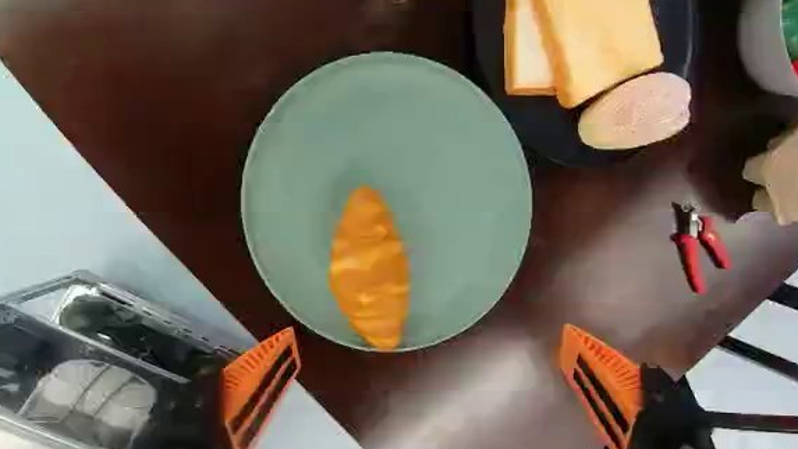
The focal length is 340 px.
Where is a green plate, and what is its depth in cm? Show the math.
Location: (392, 123)
Endpoints: (241, 201), (531, 201)
Apparent size = 531 − 241 = 290 px
Physical size ≈ 25.9 cm
Depth = focal length × physical size ÷ apparent size = 340 × 25.9 ÷ 290 = 30.4 cm
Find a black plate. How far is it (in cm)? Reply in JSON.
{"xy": [543, 124], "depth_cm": 33.3}
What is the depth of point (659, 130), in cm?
31.0
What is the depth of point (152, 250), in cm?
90.8
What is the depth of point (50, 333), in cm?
62.5
